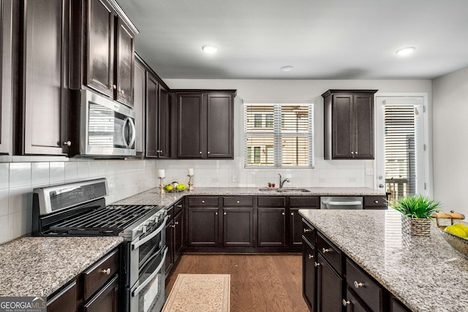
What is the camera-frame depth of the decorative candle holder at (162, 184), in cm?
362.5
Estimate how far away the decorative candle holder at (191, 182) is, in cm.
405.9
